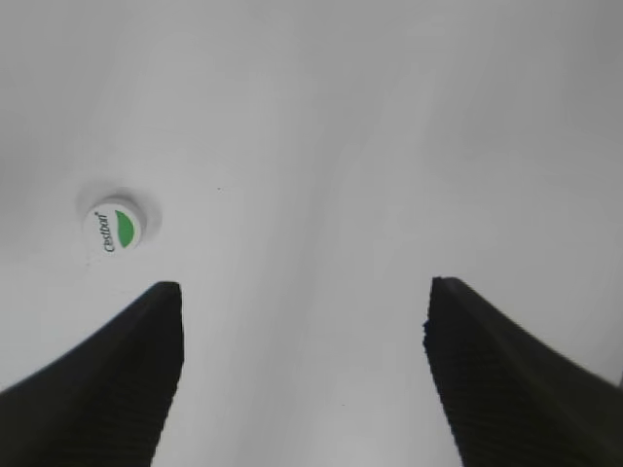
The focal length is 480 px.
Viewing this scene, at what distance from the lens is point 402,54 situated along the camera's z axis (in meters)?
0.272

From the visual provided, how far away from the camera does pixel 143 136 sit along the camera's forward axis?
0.261 m

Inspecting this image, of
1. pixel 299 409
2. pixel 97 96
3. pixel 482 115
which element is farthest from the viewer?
pixel 299 409

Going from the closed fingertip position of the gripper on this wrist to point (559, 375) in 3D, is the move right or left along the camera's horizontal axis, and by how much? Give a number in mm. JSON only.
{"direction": "right", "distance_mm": 40}

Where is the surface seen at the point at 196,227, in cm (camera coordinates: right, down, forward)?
(-6.9, 0.7, 28.1)

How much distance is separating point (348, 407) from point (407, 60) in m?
0.231

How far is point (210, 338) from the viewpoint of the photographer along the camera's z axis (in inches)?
11.89

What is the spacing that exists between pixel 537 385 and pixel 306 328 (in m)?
0.245

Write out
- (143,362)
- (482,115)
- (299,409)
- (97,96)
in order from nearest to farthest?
(143,362) → (97,96) → (482,115) → (299,409)

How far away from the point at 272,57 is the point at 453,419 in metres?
0.209

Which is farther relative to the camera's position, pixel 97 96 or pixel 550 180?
pixel 550 180

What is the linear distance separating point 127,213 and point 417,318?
0.195 meters

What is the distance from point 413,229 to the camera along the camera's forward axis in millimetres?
303

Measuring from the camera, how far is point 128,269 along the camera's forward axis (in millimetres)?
282

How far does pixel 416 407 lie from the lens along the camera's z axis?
0.341 metres

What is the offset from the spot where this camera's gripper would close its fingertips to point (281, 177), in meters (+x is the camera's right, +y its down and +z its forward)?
(-0.018, -0.048, 0.159)

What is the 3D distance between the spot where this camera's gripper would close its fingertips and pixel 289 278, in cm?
17.9

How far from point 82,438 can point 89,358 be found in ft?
0.053

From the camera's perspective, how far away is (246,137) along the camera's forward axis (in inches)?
10.65

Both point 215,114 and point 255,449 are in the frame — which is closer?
point 215,114

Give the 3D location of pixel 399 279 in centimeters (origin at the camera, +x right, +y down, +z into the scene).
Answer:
(5.6, 4.2, 31.2)

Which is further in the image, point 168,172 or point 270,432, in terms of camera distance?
point 270,432

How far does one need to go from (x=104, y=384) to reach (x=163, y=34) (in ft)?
0.703

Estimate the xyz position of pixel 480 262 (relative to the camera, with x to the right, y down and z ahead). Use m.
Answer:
(0.110, 0.031, 0.317)

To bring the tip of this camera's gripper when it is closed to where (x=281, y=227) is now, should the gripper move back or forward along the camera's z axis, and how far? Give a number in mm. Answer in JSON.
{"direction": "forward", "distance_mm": 168}

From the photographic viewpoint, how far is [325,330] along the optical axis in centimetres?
31.3

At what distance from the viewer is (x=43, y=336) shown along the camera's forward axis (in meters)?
0.285
